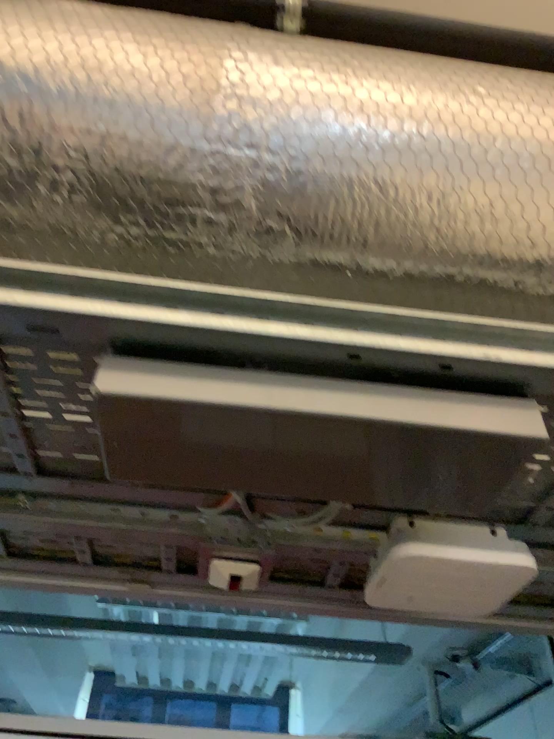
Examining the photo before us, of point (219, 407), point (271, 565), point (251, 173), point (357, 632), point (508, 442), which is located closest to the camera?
point (219, 407)

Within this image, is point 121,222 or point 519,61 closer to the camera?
point 121,222

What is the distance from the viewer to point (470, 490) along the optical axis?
2.37 ft

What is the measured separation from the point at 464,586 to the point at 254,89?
767 millimetres

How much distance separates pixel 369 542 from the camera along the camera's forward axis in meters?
1.01

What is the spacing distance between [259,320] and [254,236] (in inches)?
6.3

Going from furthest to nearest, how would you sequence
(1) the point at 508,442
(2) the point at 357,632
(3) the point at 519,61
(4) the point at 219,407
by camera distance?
(2) the point at 357,632, (3) the point at 519,61, (1) the point at 508,442, (4) the point at 219,407

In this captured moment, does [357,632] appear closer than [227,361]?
No

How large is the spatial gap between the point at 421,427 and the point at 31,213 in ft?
1.74

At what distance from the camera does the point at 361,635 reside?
2.66m

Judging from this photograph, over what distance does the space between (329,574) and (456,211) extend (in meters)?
0.69

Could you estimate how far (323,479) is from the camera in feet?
2.39

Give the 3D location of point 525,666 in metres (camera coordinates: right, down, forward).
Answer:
(1.42, 1.73, 3.51)

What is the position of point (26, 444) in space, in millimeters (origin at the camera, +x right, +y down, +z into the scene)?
(-344, 113, 850)

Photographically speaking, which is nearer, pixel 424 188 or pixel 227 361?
pixel 227 361

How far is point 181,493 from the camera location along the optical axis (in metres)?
0.86

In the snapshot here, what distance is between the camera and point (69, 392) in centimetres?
73

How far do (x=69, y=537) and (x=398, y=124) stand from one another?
85 centimetres

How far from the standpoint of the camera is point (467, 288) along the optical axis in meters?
0.79

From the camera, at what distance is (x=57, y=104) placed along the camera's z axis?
74cm

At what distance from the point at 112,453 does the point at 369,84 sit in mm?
570

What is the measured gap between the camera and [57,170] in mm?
736

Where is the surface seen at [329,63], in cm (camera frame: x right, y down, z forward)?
(7, -40, 83)
